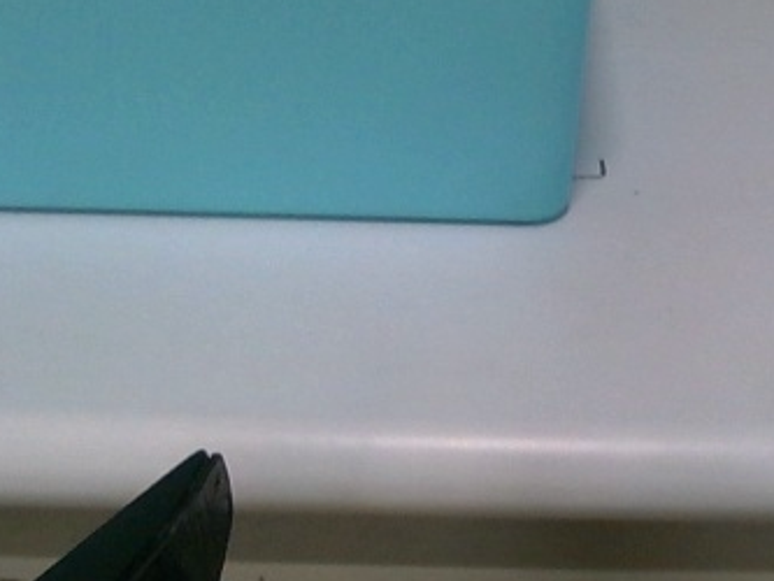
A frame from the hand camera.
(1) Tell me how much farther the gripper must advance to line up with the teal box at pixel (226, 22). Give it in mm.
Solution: 191
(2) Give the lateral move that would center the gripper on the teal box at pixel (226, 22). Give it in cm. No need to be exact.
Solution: 9 left
